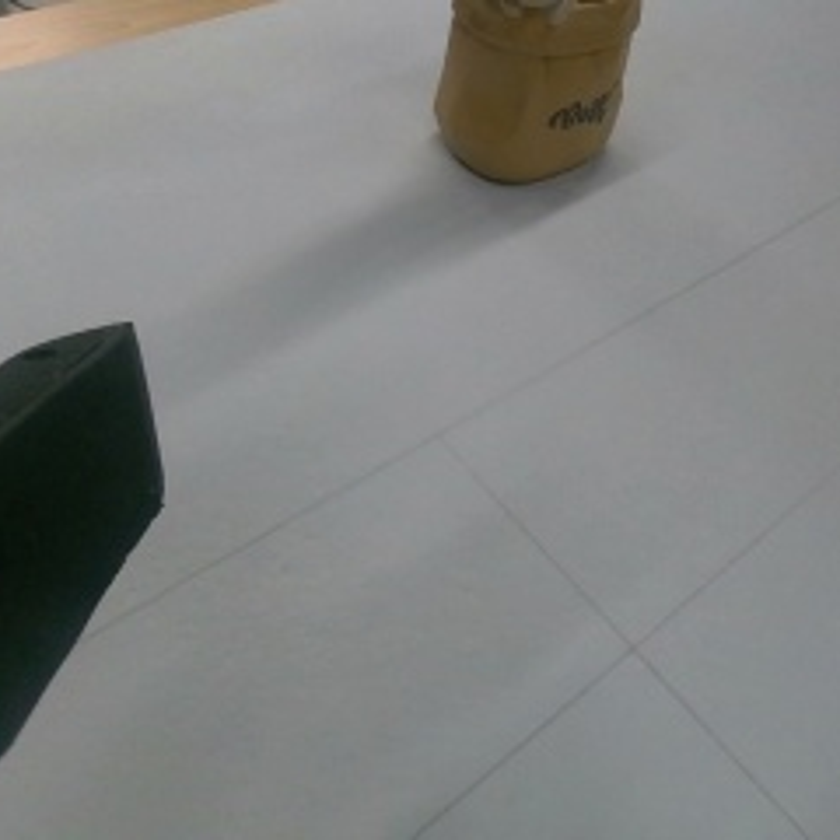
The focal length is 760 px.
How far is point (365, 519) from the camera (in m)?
0.234
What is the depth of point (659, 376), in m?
0.282
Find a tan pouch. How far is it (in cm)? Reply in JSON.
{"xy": [533, 61], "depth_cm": 29.9}
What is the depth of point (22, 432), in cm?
6.4
